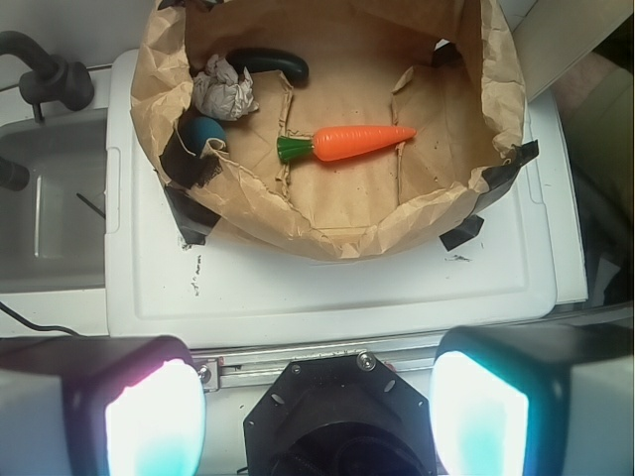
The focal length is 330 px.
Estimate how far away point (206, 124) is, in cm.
28.6
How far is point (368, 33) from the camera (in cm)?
29.4
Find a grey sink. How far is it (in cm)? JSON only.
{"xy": [50, 197], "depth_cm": 31.8}
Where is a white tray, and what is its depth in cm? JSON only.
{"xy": [326, 288], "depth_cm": 29.6}
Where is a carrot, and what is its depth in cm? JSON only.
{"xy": [355, 142], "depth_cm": 28.7}
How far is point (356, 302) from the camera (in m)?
0.29
